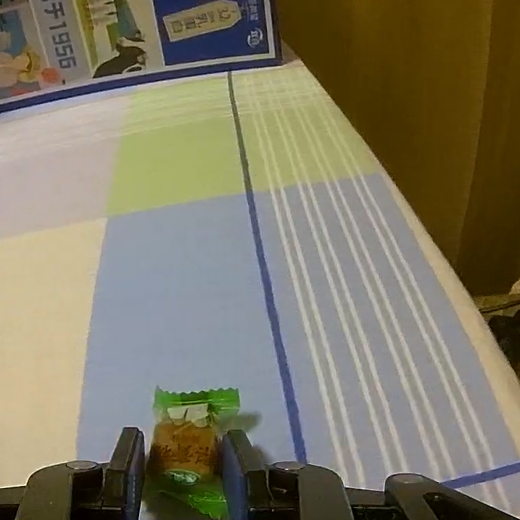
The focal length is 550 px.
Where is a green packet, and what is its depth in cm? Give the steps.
Pixel: (189, 421)
Edge pixels: (186, 503), (197, 391)
Apparent size = √((197 − 186)² + (503 − 391)²) = 113 px
Physical size ≈ 3.3 cm
Depth = focal length × physical size ÷ apparent size = 550 × 3.3 ÷ 113 = 16.1 cm
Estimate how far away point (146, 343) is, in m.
0.22
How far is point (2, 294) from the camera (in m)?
0.26
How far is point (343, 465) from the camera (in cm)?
16.6
